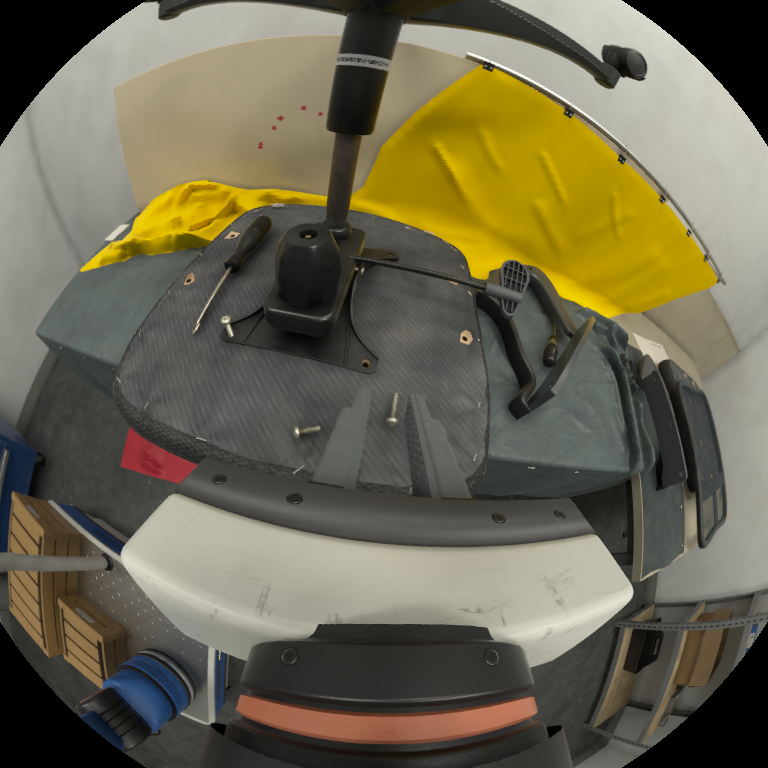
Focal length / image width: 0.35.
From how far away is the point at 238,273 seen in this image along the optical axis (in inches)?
12.07

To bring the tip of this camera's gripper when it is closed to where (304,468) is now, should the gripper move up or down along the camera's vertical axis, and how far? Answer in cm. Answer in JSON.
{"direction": "down", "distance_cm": 5.6}

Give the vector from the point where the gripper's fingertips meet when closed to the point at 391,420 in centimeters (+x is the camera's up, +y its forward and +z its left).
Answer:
(-1.7, 3.5, -0.3)

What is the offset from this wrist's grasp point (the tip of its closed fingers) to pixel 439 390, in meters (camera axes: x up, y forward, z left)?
(0.009, 0.075, -0.055)

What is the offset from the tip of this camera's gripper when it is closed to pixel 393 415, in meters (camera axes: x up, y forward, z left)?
(-0.013, 0.042, -0.005)

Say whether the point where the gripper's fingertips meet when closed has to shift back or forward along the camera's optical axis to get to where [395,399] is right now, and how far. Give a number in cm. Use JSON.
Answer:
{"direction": "forward", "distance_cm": 5.2}

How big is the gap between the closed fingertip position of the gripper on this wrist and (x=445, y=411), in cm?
8.9

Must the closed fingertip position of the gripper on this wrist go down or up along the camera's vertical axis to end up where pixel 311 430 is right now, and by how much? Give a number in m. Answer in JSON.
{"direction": "down", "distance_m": 0.024}

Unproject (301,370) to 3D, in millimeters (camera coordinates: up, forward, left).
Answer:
(13, 261, 82)

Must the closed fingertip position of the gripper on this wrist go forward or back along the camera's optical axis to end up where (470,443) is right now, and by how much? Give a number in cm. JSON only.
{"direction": "forward", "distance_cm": 5.2}

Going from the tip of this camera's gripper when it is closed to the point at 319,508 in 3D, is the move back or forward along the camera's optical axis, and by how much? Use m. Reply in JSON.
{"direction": "back", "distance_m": 0.142}

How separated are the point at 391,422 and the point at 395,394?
0.031m

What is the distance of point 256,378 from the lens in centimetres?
24.6

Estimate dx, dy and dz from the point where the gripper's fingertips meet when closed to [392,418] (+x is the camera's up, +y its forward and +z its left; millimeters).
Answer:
(-15, 36, -4)

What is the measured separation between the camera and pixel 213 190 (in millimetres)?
416

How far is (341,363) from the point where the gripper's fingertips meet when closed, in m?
0.086

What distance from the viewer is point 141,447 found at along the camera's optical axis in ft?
2.642

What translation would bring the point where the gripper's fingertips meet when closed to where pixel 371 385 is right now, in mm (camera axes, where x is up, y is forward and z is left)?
(15, 61, 16)
